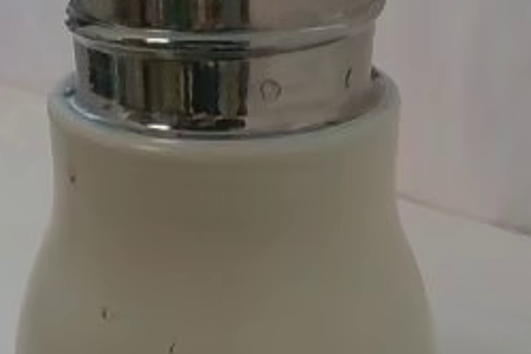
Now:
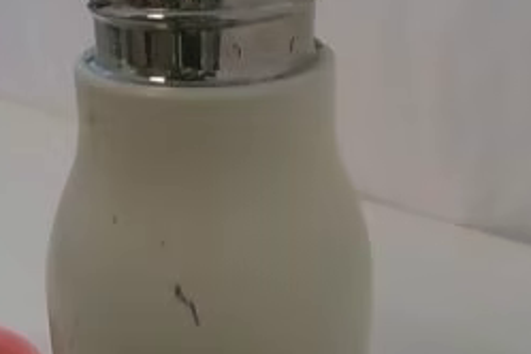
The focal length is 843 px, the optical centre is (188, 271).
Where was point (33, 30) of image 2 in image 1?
[27, 9]
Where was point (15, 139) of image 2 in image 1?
[10, 126]
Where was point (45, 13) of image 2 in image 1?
out of view
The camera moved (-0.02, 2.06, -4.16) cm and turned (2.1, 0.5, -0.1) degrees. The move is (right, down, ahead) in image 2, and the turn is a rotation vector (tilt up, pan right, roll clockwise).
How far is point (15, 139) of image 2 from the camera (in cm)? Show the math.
In image 1: (10, 126)
Lens distortion: small
With the camera's turn undone = (10, 126) rotated by (-2.1, -0.5, 0.1) degrees = (4, 157)
Parallax in y = 157 − 139 = 18 px
Pixels from centre = 157 − 271 = -114 px
Depth = (focal length × move down − pixels from centre × move ahead) / parallax = (843 × 2.06 − (-114) × (-4.16)) / 18 = (1736.58 − 474.24) / 18 = 1262.34 / 18 = 70.1 cm
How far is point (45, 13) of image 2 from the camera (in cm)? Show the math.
In image 1: out of view, so can't triangulate
Depth ≈ 68.1 cm
